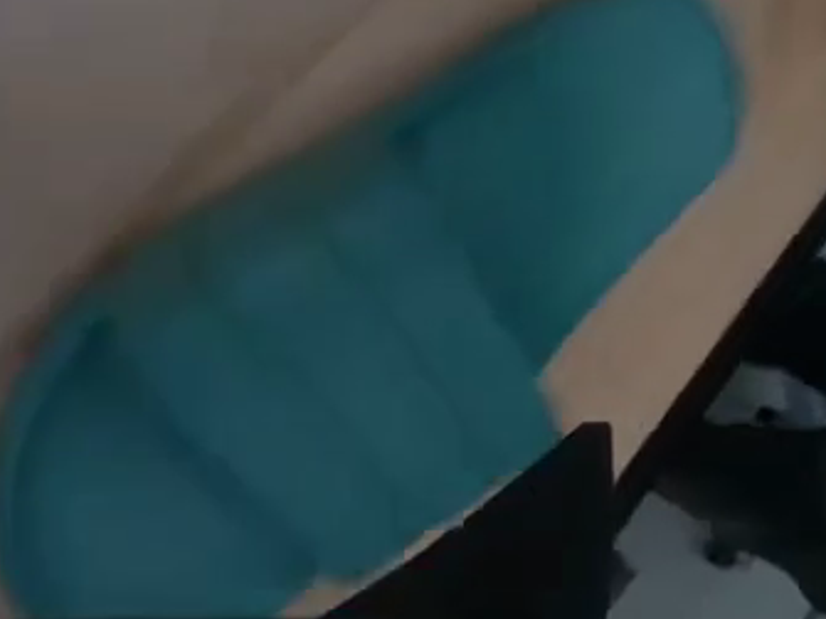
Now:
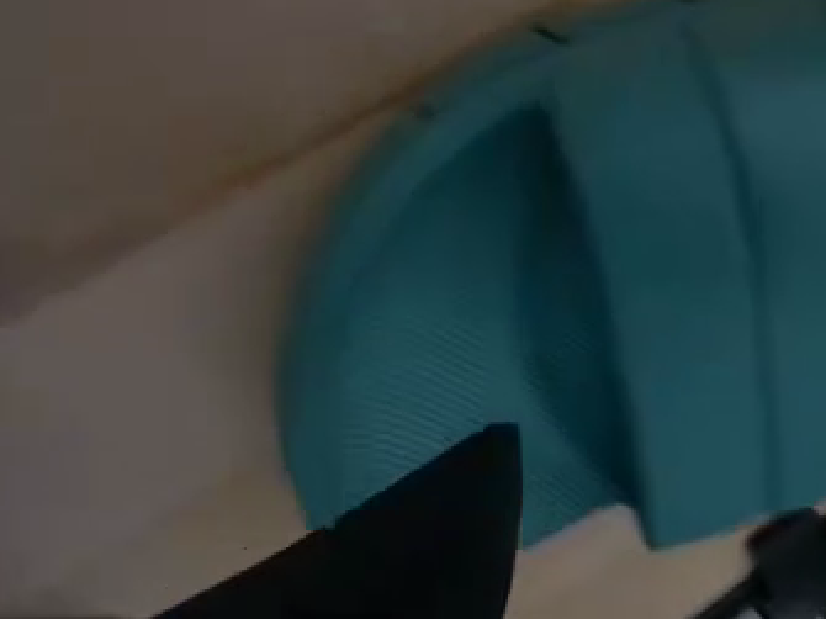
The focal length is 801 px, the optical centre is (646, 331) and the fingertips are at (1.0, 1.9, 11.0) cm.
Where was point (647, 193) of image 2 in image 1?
[192, 357]
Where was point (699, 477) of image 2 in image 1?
[343, 529]
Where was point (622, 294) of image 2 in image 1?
[206, 429]
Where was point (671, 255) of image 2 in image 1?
[230, 391]
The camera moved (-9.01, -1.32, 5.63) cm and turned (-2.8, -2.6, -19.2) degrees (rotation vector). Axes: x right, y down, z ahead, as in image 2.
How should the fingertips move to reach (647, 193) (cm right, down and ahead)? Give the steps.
In image 1: (192, 357)
Lens distortion: small
With the camera's turn undone = (192, 357) rotated by (2.8, 2.6, 19.2) degrees = (259, 177)
Shift in x = 259 - 647 = -388 px
Pixels from centre = 259 - 646 = -387 px
Depth = (focal length * move right - pixels from centre * move ahead) / shift = (801 * (-9.01) - (-387) * 5.63) / (-388) = (-7217.01 - (-2178.81)) / (-388) = -5038.2 / (-388) = 13.0 cm
Right of the camera = (x - centre x) * depth / focal length = (647 - 646) * 13.0 / 801 = 0.0 cm
Down from the camera = (y - centre y) * depth / focal length = (193 - 331) * 13.0 / 801 = -2.2 cm
Offset = (right, down, depth) - fingertips = (0.0, -2.2, 13.0) - (1.0, 1.9, 11.0) = (-1.0, -4.1, 2.0) cm
Between the fingers? no
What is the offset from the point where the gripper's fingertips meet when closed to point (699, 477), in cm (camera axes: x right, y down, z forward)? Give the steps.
In image 1: (343, 529)
Lens distortion: small
With the camera's turn undone = (343, 529) rotated by (2.8, 2.6, 19.2) degrees = (345, 384)
Shift in x = 345 - 699 = -354 px
Pixels from centre = 345 - 646 = -301 px
Depth = (focal length * move right - pixels from centre * move ahead) / shift = (801 * (-9.01) - (-301) * 5.63) / (-354) = (-7217.01 - (-1694.63)) / (-354) = -5522.38 / (-354) = 15.6 cm
Right of the camera = (x - centre x) * depth / focal length = (699 - 646) * 15.6 / 801 = 1.0 cm
Down from the camera = (y - centre y) * depth / focal length = (477 - 331) * 15.6 / 801 = 2.8 cm
Offset = (right, down, depth) - fingertips = (1.0, 2.8, 15.6) - (1.0, 1.9, 11.0) = (0.0, 0.9, 4.6) cm
Between the fingers? no
